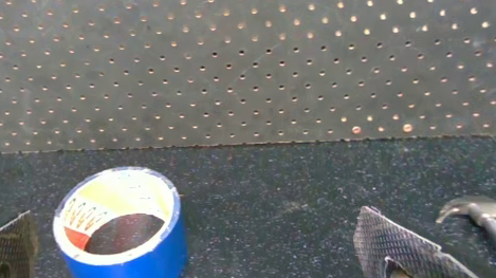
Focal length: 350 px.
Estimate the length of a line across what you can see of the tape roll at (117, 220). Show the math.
Physical size: about 8.9 cm
Edges: (53, 230), (183, 230)
Apparent size = 183 - 53 = 130 px
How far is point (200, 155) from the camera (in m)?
0.367
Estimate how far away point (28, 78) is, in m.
0.362
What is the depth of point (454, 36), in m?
0.307
